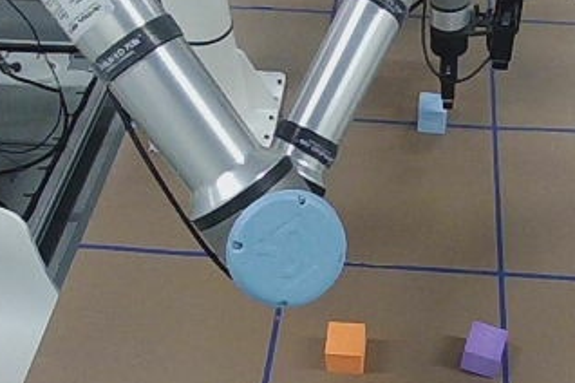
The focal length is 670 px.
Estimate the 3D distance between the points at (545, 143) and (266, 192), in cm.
96.8
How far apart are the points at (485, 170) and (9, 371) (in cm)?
119.2
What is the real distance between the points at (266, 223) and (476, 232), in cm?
74.0
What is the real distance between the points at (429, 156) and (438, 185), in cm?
8.3
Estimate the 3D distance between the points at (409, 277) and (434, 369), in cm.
19.3
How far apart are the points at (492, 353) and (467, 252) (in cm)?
25.3
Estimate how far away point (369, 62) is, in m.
0.778
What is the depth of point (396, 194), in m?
1.346
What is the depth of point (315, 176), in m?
0.789
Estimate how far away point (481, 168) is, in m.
1.394
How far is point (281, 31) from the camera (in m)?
1.654
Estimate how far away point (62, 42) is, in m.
0.584
